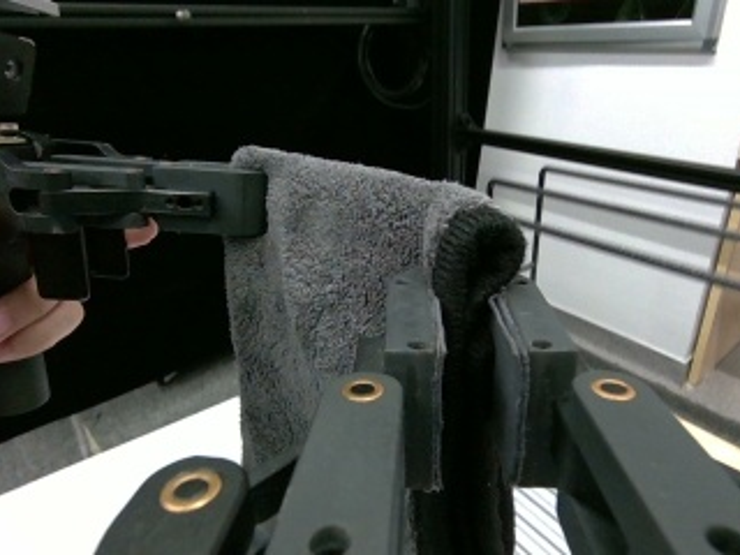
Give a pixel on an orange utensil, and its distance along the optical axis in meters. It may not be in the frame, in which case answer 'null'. null
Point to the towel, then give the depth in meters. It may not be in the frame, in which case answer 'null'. (329, 287), 0.157m
